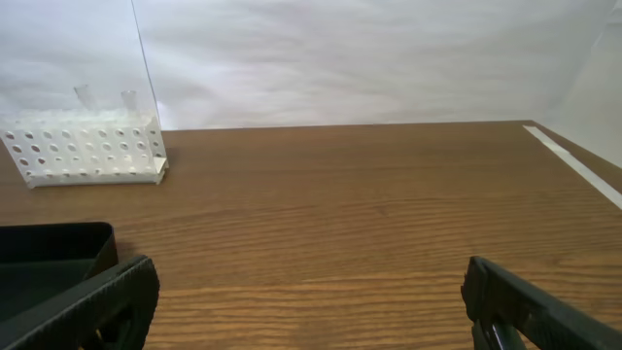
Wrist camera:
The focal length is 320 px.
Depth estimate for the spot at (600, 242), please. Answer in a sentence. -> The spot at (600, 242) is at a depth of 37.1cm.
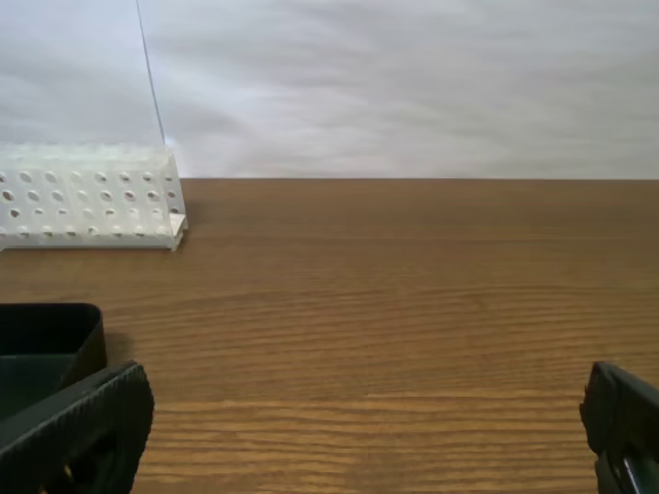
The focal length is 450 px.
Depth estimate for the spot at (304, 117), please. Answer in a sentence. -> The spot at (304, 117) is at a depth of 59.2cm.
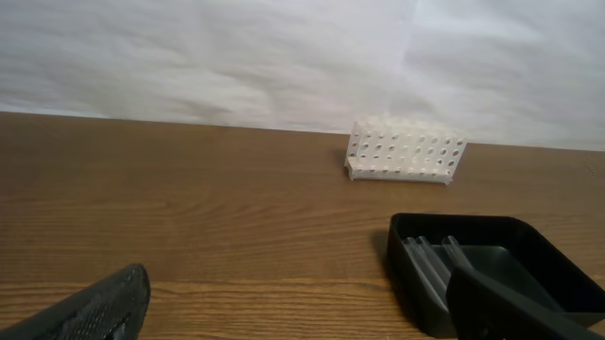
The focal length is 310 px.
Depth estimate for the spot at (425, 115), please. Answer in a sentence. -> The spot at (425, 115) is at a depth of 66.0cm.
